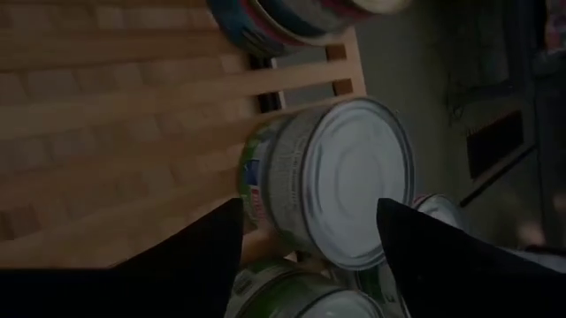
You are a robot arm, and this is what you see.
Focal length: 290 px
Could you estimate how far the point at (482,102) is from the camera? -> 2524 mm
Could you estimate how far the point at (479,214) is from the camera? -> 2515 mm
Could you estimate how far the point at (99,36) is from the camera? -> 135 mm
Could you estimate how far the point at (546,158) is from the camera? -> 3097 mm
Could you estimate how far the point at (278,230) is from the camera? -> 151 mm
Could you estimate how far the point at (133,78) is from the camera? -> 144 mm
